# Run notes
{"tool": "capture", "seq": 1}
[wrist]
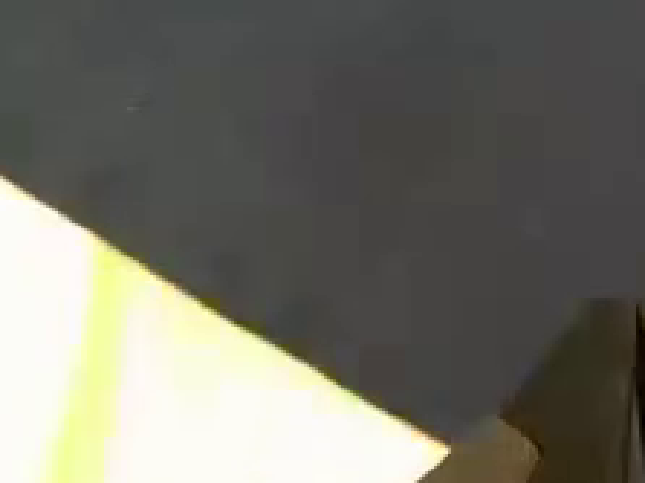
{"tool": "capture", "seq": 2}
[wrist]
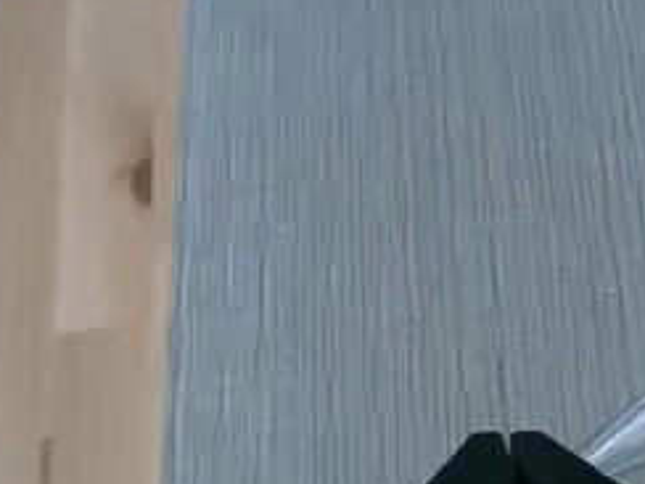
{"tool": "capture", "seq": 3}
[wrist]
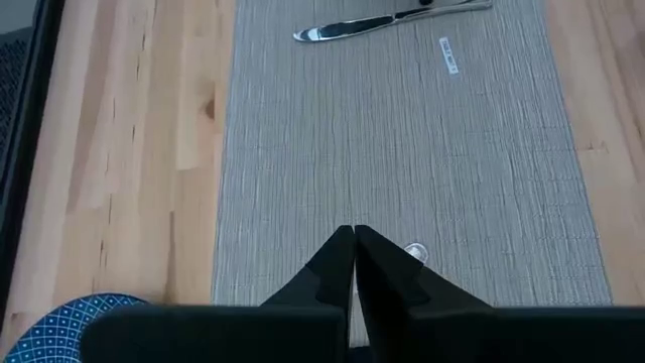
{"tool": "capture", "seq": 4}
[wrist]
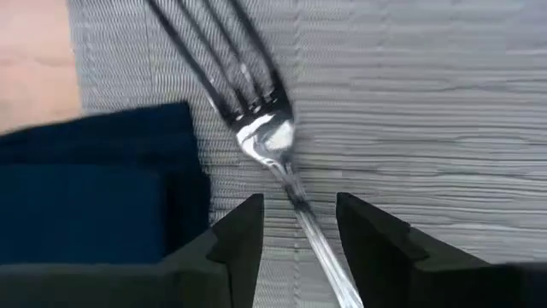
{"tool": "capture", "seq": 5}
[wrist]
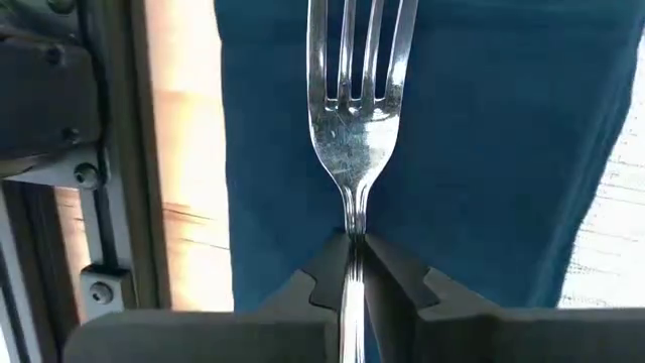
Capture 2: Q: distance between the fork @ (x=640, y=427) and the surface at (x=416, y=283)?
10.7 cm
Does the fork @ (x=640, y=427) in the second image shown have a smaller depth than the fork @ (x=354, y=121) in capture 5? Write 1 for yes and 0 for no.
0
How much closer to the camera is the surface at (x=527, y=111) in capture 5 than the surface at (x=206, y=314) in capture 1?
4.0 cm
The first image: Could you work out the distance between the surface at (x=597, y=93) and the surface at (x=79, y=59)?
7.5 cm
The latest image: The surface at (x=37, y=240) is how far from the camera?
14.9 cm
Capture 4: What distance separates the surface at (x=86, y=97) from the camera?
11.2 cm
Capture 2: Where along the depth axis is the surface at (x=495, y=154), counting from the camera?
37.0 cm
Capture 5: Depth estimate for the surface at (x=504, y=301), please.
12.3 cm
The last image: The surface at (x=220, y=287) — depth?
15.1 cm
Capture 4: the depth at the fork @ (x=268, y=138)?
11.0 cm
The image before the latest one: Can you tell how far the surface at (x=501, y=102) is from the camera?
10.1 cm
